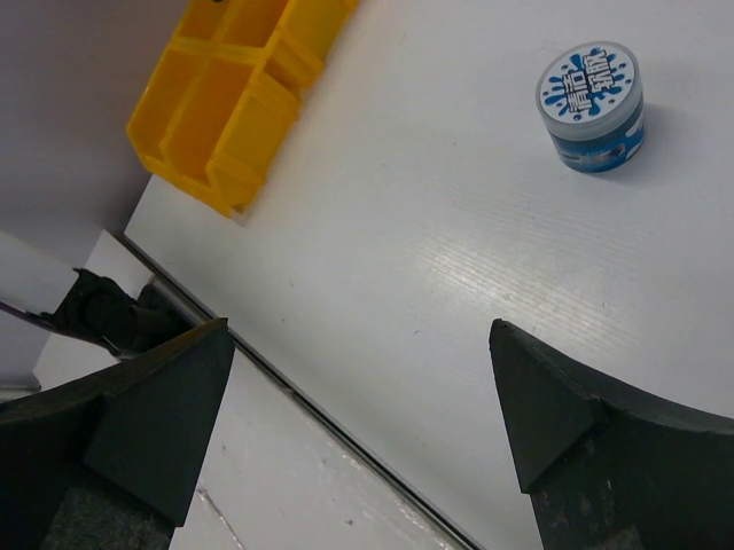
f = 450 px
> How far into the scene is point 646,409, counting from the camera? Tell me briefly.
The z-distance from the camera to point 646,409 is 7.5 centimetres.
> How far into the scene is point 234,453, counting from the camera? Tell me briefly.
The z-distance from the camera to point 234,453 is 46.7 centimetres.
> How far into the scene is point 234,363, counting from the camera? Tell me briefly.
The z-distance from the camera to point 234,363 is 49.7 centimetres.
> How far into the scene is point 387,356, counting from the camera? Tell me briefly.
The z-distance from the camera to point 387,356 is 40.3 centimetres.
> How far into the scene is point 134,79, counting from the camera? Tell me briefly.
The z-distance from the camera to point 134,79 is 69.3 centimetres.
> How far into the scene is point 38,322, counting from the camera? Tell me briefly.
The z-distance from the camera to point 38,322 is 44.5 centimetres.
